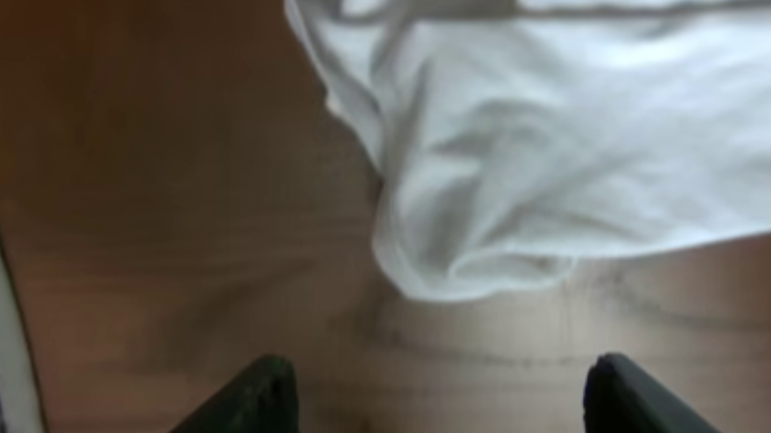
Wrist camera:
how far ahead of the gripper tips is the white cloth at (683, 22) along its axis
Report lengths in centimeters. Answer in JSON.
Answer: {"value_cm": 17.0}
Sideways move to line up with the white cloth at (683, 22), please. Report lengths in centimeters. Answer in JSON. Use signs: + is left.
Answer: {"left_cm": -9.1}
Up or down from the gripper's aim in the wrist cam: how far to the white cloth at (683, 22) in centimeters? Answer in JSON. Positive means up.
Answer: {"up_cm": 1.3}
